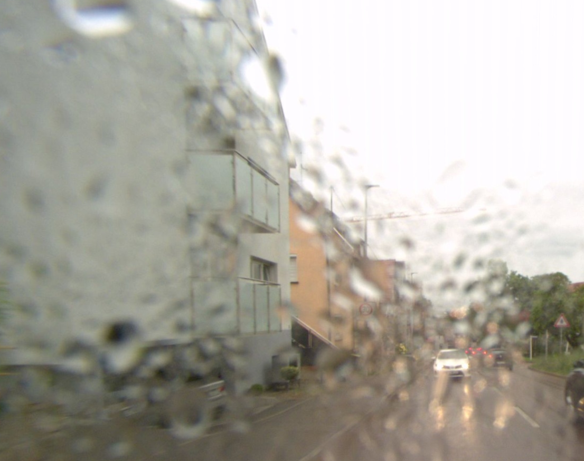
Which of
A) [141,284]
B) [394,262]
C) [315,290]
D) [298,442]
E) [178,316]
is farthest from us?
[394,262]

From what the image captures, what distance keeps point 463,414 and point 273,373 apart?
6705mm

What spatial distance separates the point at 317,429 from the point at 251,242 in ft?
23.4

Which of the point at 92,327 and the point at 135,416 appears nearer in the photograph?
the point at 92,327

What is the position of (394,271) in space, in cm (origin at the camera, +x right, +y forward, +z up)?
(1023, 4887, -374)

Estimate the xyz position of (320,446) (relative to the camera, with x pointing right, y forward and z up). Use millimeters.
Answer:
(369, 7515, -3415)

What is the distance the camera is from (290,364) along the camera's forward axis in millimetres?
15217

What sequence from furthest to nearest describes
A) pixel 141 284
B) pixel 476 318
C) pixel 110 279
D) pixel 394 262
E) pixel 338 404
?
pixel 476 318, pixel 394 262, pixel 338 404, pixel 141 284, pixel 110 279

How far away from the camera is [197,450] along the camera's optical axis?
7573 mm

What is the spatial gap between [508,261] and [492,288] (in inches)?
178

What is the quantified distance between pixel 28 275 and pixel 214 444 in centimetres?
371

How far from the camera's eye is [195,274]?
12.9 metres

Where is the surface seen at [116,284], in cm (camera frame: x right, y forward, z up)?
(-288, 985, -105)

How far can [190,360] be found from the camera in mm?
14428

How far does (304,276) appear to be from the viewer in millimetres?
24085

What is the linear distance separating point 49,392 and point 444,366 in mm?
15597

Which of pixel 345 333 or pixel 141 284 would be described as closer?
pixel 141 284

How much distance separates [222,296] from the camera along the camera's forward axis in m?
11.6

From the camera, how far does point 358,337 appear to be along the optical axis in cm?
3034

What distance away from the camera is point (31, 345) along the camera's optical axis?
874 centimetres

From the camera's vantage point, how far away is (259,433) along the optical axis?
9.13 metres

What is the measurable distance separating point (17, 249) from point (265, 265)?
8495 millimetres

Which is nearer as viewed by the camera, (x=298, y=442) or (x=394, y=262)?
(x=298, y=442)
